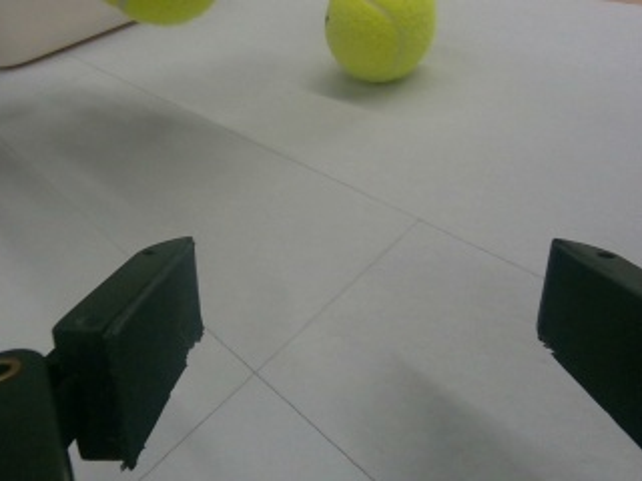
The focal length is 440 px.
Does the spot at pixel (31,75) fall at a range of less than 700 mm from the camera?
yes
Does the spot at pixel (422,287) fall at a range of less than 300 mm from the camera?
yes
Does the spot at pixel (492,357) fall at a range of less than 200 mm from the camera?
yes
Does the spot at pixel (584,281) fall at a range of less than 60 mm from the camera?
no
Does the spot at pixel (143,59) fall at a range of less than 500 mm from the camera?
yes
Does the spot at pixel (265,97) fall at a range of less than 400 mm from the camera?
yes
